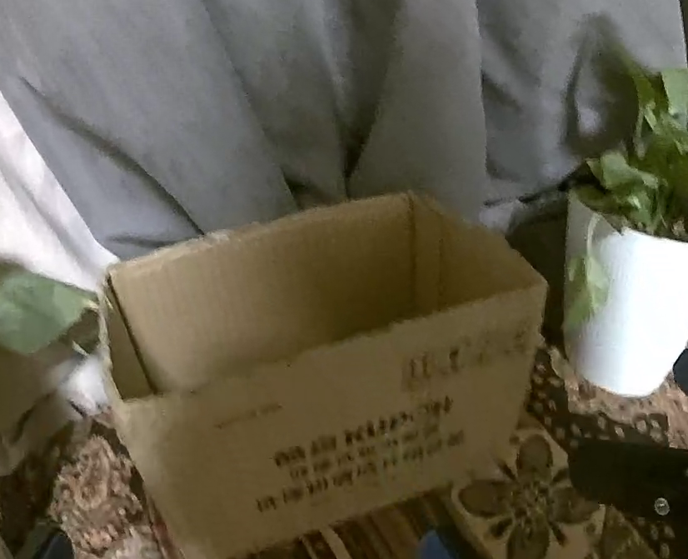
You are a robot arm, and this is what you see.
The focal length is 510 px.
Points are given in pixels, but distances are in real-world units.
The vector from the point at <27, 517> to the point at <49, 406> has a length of 9.9 centimetres.
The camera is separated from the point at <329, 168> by 37.1 centimetres.
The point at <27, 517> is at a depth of 29.7 centimetres.
